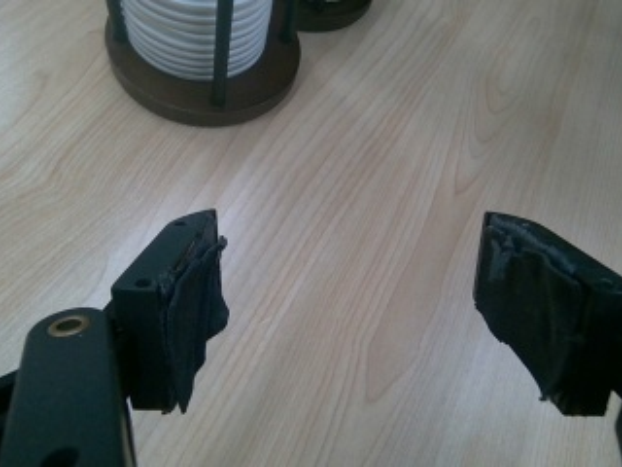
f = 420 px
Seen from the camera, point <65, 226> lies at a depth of 18.6 centimeters.
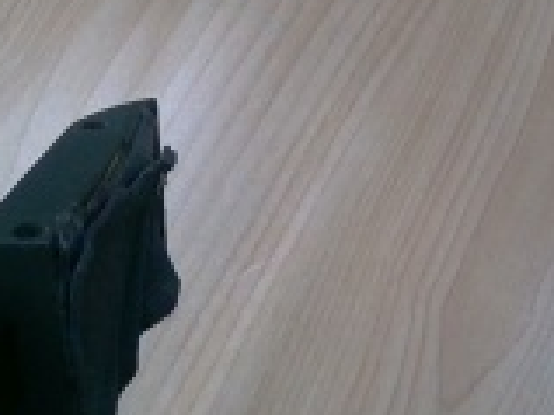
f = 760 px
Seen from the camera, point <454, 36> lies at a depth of 22.0 centimeters.
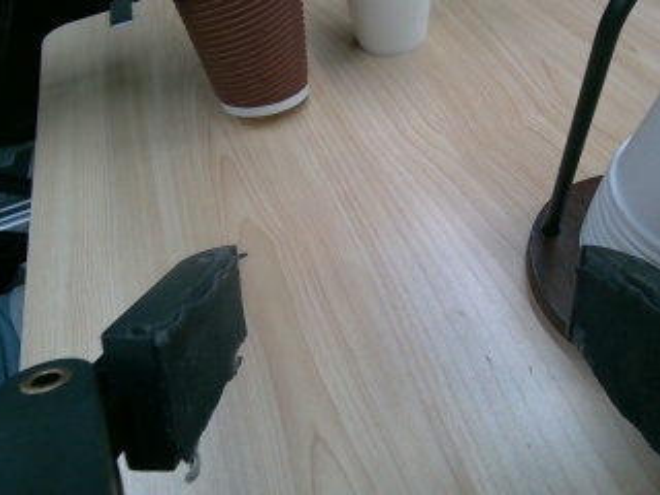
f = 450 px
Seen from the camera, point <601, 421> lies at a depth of 16.6 centimeters.
